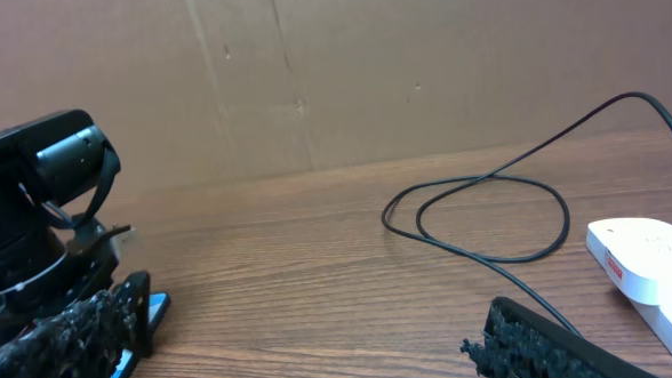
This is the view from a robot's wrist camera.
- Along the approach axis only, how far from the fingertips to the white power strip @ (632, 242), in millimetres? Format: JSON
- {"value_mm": 172}
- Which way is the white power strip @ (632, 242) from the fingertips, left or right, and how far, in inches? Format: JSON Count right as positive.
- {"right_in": 10.0}
